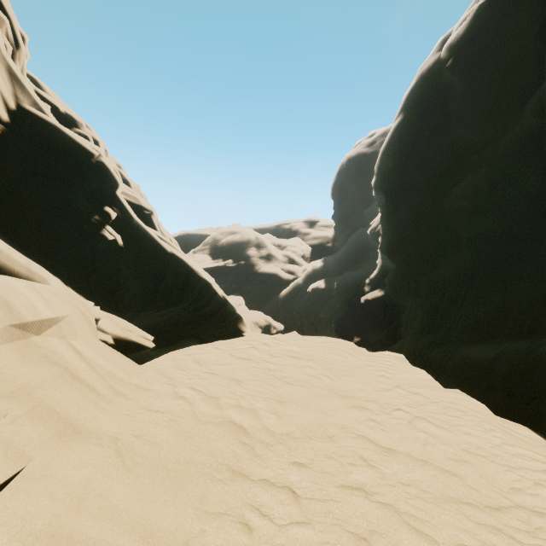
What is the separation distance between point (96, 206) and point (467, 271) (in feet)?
83.7

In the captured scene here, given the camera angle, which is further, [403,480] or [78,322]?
[78,322]

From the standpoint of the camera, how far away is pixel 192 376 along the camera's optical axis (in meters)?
5.87

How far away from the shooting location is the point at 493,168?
18.9m

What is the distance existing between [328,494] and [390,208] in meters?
34.6

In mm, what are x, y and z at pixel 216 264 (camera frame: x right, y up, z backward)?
(-12813, 1830, -61656)

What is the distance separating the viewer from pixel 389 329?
3622cm

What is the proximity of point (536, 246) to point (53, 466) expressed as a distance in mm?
24870

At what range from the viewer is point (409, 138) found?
27.9m

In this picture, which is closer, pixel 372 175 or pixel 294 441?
pixel 294 441

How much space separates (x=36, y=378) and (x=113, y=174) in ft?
33.1

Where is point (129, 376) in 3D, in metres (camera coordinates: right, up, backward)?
(-2.77, -2.00, -5.27)

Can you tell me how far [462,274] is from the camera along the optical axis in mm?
22328

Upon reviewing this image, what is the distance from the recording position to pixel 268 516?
324 cm

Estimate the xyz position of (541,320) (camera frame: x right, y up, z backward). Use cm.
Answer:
(1554, -274, -1581)

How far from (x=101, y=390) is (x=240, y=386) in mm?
2529

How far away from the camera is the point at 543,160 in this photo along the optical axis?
1623 centimetres

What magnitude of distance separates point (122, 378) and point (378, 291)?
36.8 meters

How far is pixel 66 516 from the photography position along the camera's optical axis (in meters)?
2.67

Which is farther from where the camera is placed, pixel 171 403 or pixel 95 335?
pixel 95 335

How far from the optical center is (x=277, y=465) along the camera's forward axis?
405 centimetres

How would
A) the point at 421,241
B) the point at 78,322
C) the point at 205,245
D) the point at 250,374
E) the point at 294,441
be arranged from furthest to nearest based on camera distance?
the point at 205,245, the point at 421,241, the point at 250,374, the point at 78,322, the point at 294,441

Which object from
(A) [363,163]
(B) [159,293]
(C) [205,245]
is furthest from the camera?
(A) [363,163]
